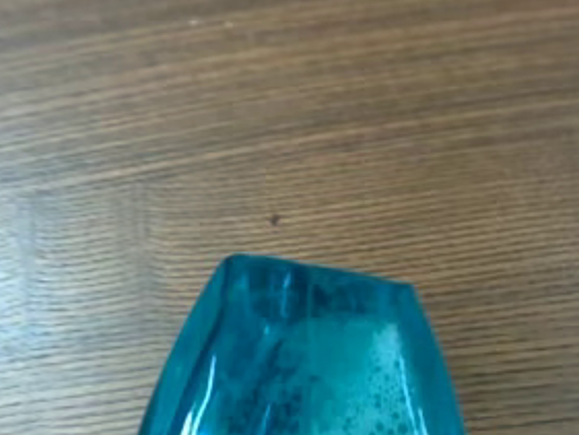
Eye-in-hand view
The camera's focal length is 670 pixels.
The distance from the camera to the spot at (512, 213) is 20.3 cm.
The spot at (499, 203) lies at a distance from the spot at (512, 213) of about 0.5 cm.
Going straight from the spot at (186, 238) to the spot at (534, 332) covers 11.0 cm.
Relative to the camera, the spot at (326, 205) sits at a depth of 20.7 cm.
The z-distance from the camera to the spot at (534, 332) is 19.8 cm.
